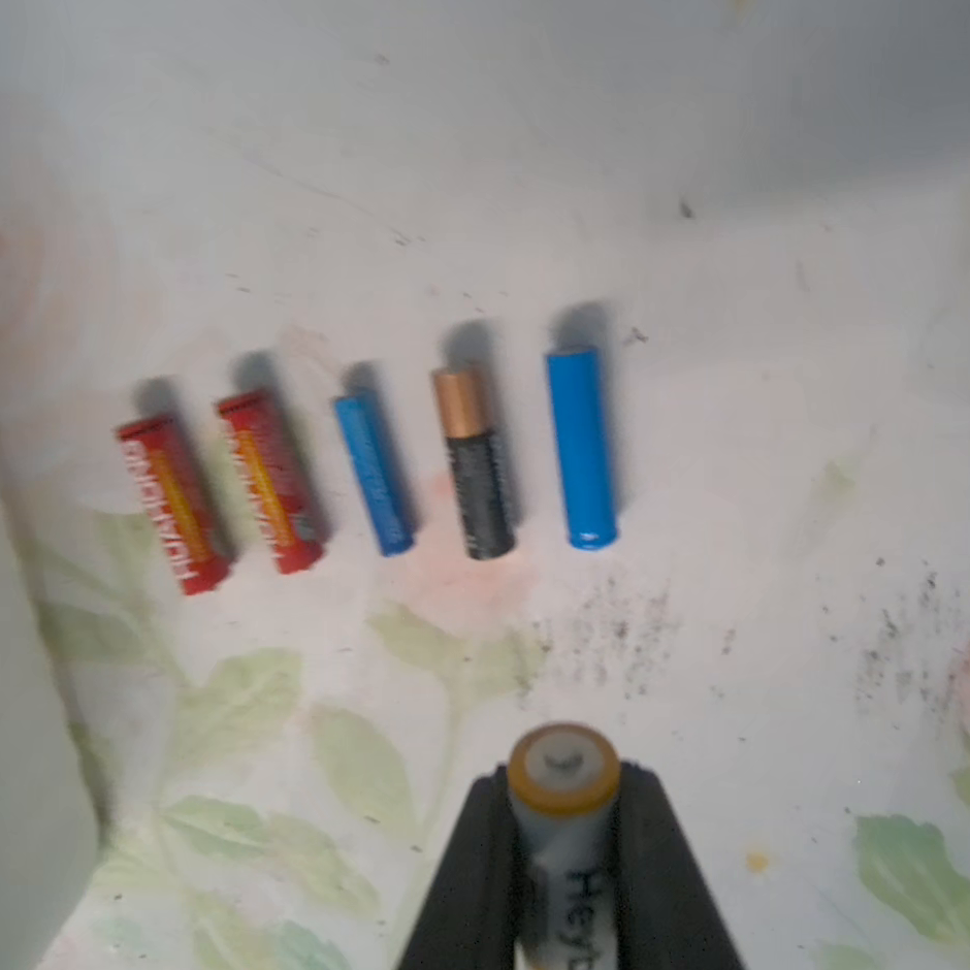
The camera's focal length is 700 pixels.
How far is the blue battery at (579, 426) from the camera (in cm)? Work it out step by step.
Physical size: about 4.9 cm
Edge pixels: (572, 349), (592, 549)
Size in pixels = sqrt((592 - 572)^2 + (549 - 349)^2) = 201 px
Depth = focal length * physical size / size in pixels = 700 * 4.9 / 201 = 17.1 cm
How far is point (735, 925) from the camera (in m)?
0.22
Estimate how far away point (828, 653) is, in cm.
19.5
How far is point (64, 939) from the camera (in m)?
0.25
